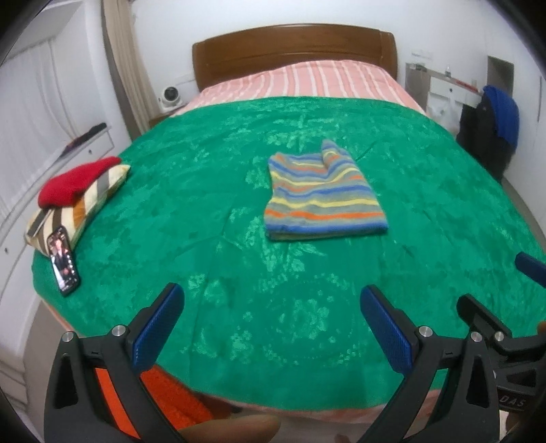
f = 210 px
- Is the wooden headboard seen at <293, 48> nearer to the point the photo was taken from than the small striped garment seen at <324, 198>?
A. No B. Yes
- A.
- camera to the green bedspread seen at <212, 218> distance pls
A. 6.5 in B. 13.9 in C. 63.6 in D. 29.8 in
- B.
- At what distance from the camera does the point at <284, 292> appear?
A. 9.8 in B. 5.4 in C. 17.8 in
- A.
- What is the direct line distance between the small striped garment seen at <324, 198> and the green bedspread seen at <212, 218>?
A. 14.5 in B. 7.7 in
- B.
- Which is closest to the camera between the point at <296, 83> and the point at <275, 139>?
A. the point at <296, 83> B. the point at <275, 139>
- B.
- I need the actual distance from the wooden headboard seen at <293, 48> to the point at <314, 203>, not the on-screen one.
A. 65.9 in B. 124.4 in
- A.
